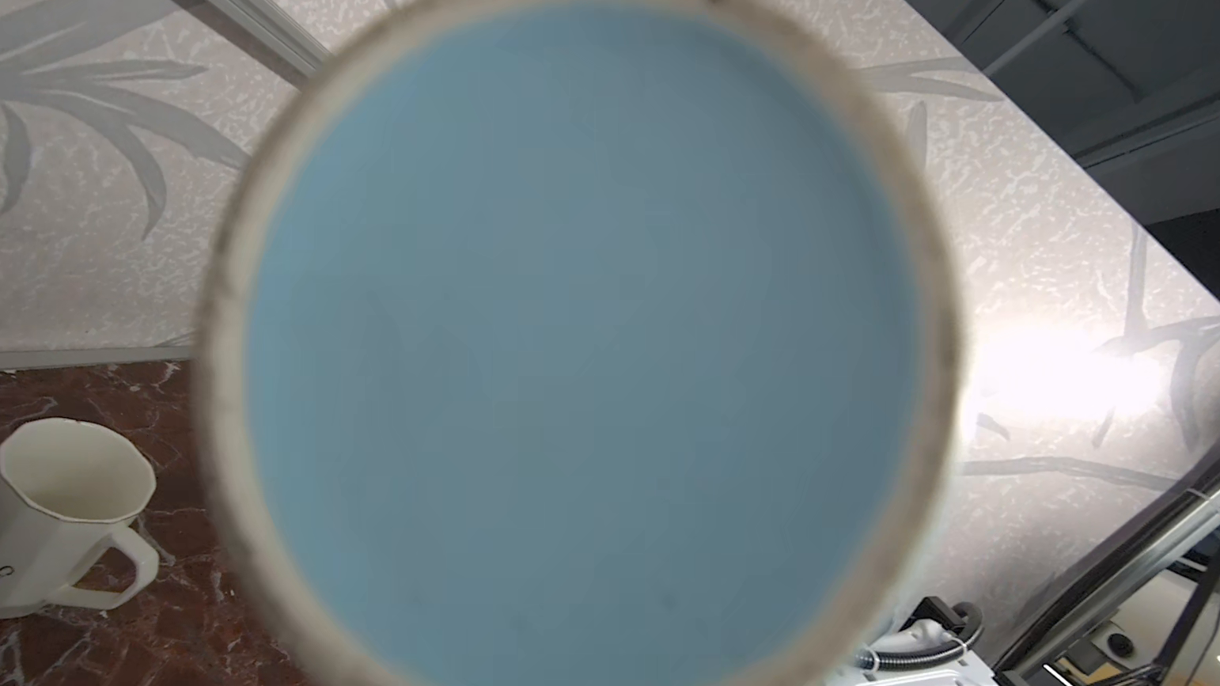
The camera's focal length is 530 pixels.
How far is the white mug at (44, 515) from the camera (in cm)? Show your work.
True size ≈ 11.6 cm
Edges: (36, 420), (52, 604)
Size in pixels = √((52 − 36)² + (604 − 420)²) = 185 px
Depth = focal length × true size ÷ size in pixels = 530 × 11.6 ÷ 185 = 33.2 cm
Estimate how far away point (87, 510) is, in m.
0.38
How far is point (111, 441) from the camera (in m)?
0.39
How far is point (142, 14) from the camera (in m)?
0.41
